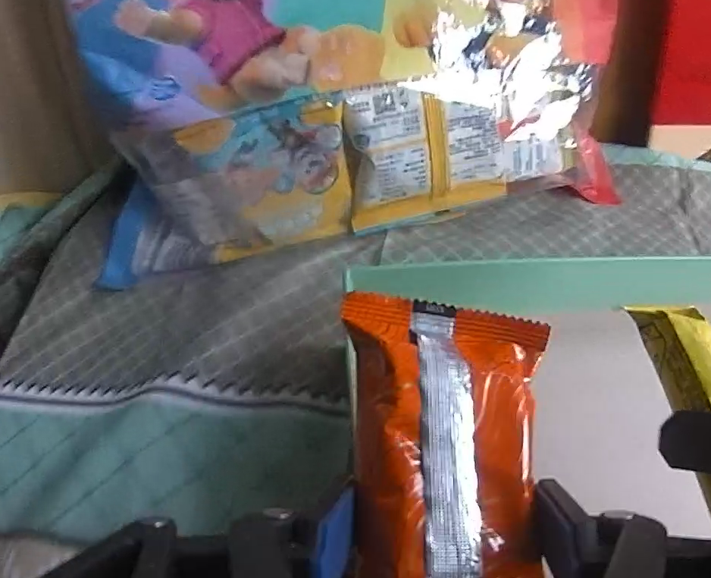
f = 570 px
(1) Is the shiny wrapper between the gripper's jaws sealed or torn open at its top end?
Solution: Sealed
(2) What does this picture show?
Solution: A gripper holds a shiny orange-red packet over a pale green-edged box or tray, with a colourful bag of smaller packets behind it on a grey and green quilted cloth.
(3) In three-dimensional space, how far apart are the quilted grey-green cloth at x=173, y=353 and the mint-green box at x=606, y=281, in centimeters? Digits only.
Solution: 24.5
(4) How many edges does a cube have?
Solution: Twelve
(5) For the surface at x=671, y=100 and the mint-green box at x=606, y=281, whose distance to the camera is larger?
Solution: surface at x=671, y=100
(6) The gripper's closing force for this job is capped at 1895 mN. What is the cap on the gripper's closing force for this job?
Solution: The closing force is capped at 1895 mN.
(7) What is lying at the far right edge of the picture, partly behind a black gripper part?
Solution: A yellow packet
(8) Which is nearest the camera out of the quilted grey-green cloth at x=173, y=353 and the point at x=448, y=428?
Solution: point at x=448, y=428
